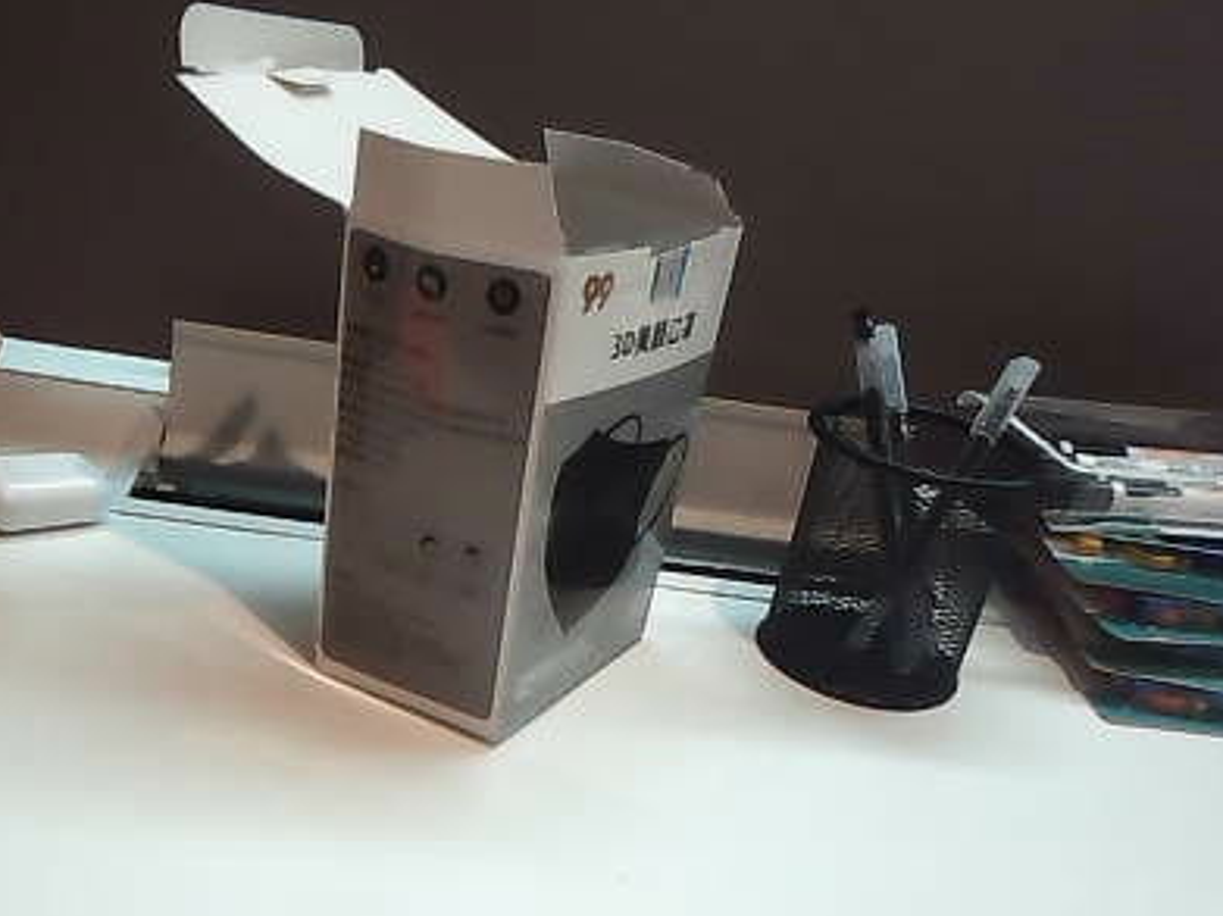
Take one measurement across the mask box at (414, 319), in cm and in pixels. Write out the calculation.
Real span ≈ 21.2 cm
Endpoints: (328, 671), (463, 125)
Apparent span = √((463 − 328)² + (671 − 125)²) = 562 px
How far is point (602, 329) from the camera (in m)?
0.45
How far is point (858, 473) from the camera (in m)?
0.54
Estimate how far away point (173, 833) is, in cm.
42.7
